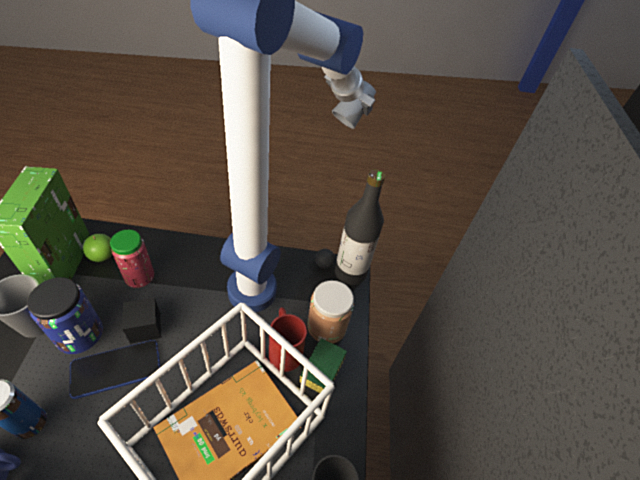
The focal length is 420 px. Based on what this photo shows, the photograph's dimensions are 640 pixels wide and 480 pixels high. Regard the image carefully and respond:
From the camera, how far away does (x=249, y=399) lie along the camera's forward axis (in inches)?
29.71

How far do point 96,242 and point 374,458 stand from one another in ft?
3.381

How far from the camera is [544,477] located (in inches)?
21.37

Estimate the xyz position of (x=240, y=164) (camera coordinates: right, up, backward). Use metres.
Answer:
(-0.119, 0.112, -0.613)

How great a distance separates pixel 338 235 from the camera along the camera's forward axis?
6.212 feet

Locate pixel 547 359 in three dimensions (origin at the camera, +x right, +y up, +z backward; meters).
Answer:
(0.302, -0.160, -0.573)

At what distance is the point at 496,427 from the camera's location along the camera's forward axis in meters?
0.682

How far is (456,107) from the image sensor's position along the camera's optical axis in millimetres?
2696

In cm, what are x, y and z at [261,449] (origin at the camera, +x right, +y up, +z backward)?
(-10.1, -35.5, -70.4)

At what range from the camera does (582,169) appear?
55.7cm

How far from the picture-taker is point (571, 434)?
0.504 metres

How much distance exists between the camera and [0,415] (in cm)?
60.3

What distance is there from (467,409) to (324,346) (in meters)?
0.291

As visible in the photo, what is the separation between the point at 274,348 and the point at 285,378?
0.252 ft

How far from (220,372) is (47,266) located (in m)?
0.401

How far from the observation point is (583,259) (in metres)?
0.529

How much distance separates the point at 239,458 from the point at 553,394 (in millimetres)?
485

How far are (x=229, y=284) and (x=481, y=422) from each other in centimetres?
54.5
